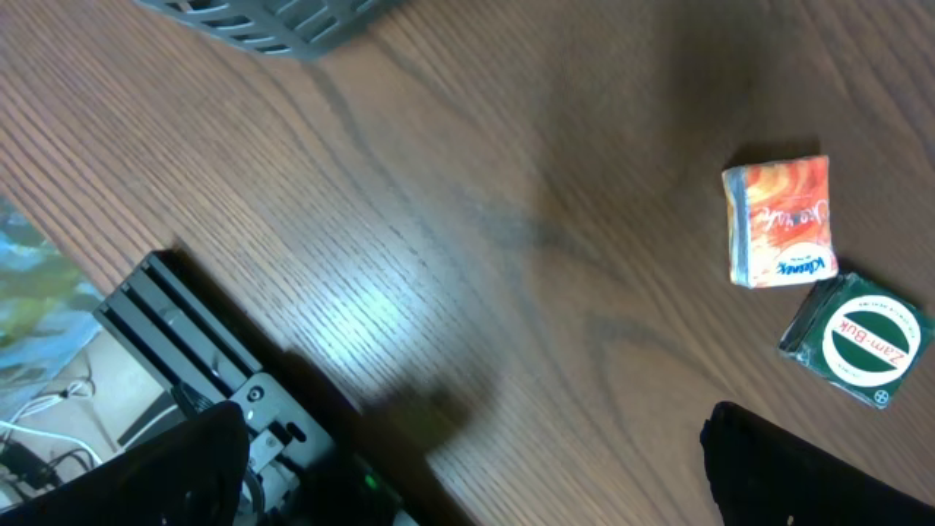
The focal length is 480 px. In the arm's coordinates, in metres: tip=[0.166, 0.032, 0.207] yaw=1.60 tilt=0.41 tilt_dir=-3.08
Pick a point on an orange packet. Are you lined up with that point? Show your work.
Orange packet: pixel (777, 190)
Going straight down, the gripper lands at: (473, 298)
Offset right in the image ≈ 0.175 m
Offset up in the image ≈ 0.069 m
Image right, in the arm's axes = (cos(yaw), sin(yaw)) = (cos(1.60), sin(1.60)) = (-0.029, 1.000)
Image up, in the arm's axes = (-sin(yaw), cos(yaw)) = (-1.000, -0.029)
Move = offset right × image right + offset up × image up = 0.175 × (-0.029, 1.000) + 0.069 × (-1.000, -0.029) = (-0.074, 0.173) m
New position = tip + move = (0.166, 0.032) + (-0.074, 0.173) = (0.092, 0.205) m
Distance to move = √((-0.074)² + 0.173²) = 0.188 m
Lined up (within 0.02 m)? 0.188 ≥ 0.02, so no
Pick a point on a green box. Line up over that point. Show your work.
Green box: pixel (858, 335)
Going straight down, the gripper lands at: (473, 298)
Offset right in the image ≈ 0.232 m
Offset up in the image ≈ -0.017 m
Image right, in the arm's axes = (cos(yaw), sin(yaw)) = (cos(1.60), sin(1.60)) = (-0.029, 1.000)
Image up, in the arm's axes = (-sin(yaw), cos(yaw)) = (-1.000, -0.029)
Move = offset right × image right + offset up × image up = 0.232 × (-0.029, 1.000) + (-0.017) × (-1.000, -0.029) = (0.010, 0.232) m
New position = tip + move = (0.166, 0.032) + (0.010, 0.232) = (0.176, 0.264) m
Distance to move = √(0.010² + 0.232²) = 0.232 m
Already lined up (within 0.02 m)? 0.232 ≥ 0.02, so no
